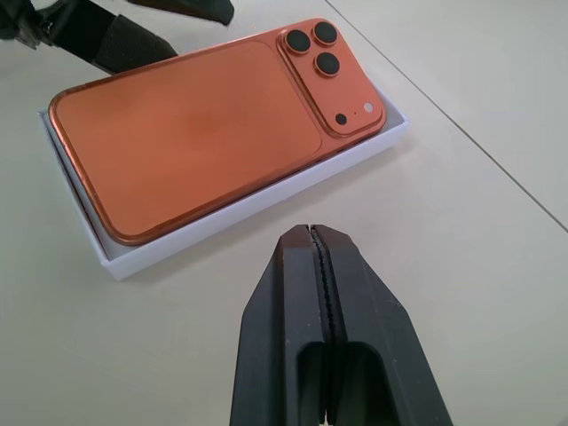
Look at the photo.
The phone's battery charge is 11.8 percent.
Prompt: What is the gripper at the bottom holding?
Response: Nothing.

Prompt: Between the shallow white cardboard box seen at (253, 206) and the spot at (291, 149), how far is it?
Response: Around 3.4cm.

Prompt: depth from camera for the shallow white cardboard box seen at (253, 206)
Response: Estimated at 17.9cm.

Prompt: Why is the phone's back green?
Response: The phone's back is orange, not green.

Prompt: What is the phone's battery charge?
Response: The phone's battery charge is 11.8 percent.

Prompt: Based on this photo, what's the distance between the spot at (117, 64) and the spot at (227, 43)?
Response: About 5.5cm, straight-line.

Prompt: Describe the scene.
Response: An orange smartphone lies face down in a shallow white box on a pale surface, with its camera bump at the upper right end. Dark gripper fingers point in from the bottom of the view. Another dark gripper-like object reaches in at the top left, and a thin dark line crosses the surface on the right.

